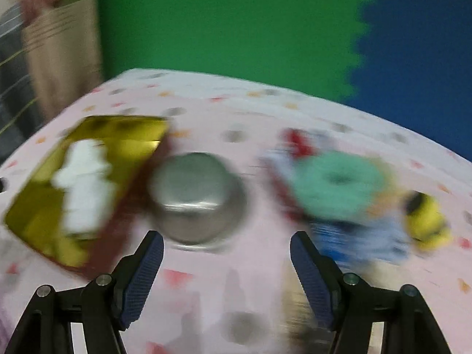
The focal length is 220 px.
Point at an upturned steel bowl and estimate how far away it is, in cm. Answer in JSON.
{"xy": [197, 198], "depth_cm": 22.0}
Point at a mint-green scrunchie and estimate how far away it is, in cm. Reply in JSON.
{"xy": [337, 183], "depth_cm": 19.2}
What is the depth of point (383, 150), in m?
0.331
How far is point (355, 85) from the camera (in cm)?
40.8
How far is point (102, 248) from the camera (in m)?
0.182
